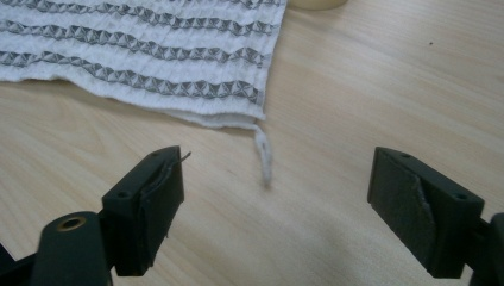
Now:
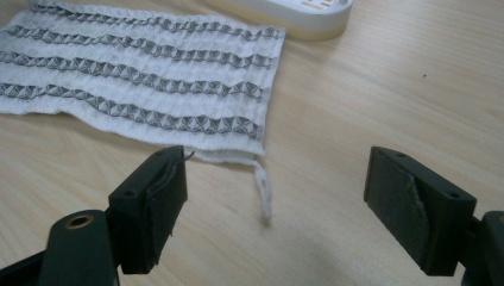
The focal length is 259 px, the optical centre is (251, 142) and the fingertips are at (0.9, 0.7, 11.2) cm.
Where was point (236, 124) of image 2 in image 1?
[236, 88]
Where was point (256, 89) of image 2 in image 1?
[256, 56]
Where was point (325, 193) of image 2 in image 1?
[326, 157]
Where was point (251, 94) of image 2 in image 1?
[251, 60]
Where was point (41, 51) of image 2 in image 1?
[35, 20]
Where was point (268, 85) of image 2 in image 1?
[269, 51]
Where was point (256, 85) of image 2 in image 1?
[256, 51]
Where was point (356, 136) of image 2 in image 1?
[358, 102]
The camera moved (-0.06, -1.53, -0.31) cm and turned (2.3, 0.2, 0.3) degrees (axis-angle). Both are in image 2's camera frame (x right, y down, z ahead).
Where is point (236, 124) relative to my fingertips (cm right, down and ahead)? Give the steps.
Same point in image 1: (236, 88)
Lens distortion: small
Corrected for the turn = (236, 88) rotated by (-2.3, -0.2, -0.3) degrees = (235, 99)
Disparity in y = 99 − 124 = -25 px
Pixels from centre = 99 − 142 = -43 px
Depth = (focal length × move down − pixels from centre × move ahead) / disparity = (259 × (-1.53) − (-43) × (-0.31)) / (-25) = (-396.27 − 13.33) / (-25) = -409.6 / (-25) = 16.4 cm
Right of the camera = (x − centre x) × depth / focal length = (236 − 251) × 16.4 / 259 = -0.9 cm
Down from the camera = (y − centre y) × depth / focal length = (124 − 142) × 16.4 / 259 = -1.1 cm
Offset = (right, down, depth) − fingertips = (-0.9, -1.1, 16.4) − (0.9, 0.7, 11.2) = (-1.8, -1.8, 5.2) cm
Between the fingers? no
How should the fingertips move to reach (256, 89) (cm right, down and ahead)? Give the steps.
Same point in image 1: (256, 56)
Lens distortion: small
Corrected for the turn = (256, 56) rotated by (-2.3, -0.2, -0.3) degrees = (255, 67)
Disparity in y = 67 − 89 = -22 px
Pixels from centre = 67 − 142 = -75 px
Depth = (focal length × move down − pixels from centre × move ahead) / disparity = (259 × (-1.53) − (-75) × (-0.31)) / (-22) = (-396.27 − 23.25) / (-22) = -419.52 / (-22) = 19.1 cm
Right of the camera = (x − centre x) × depth / focal length = (256 − 251) × 19.1 / 259 = 0.4 cm
Down from the camera = (y − centre y) × depth / focal length = (89 − 142) × 19.1 / 259 = -3.9 cm
Offset = (right, down, depth) − fingertips = (0.4, -3.9, 19.1) − (0.9, 0.7, 11.2) = (-0.5, -4.6, 7.9) cm
Between the fingers? no
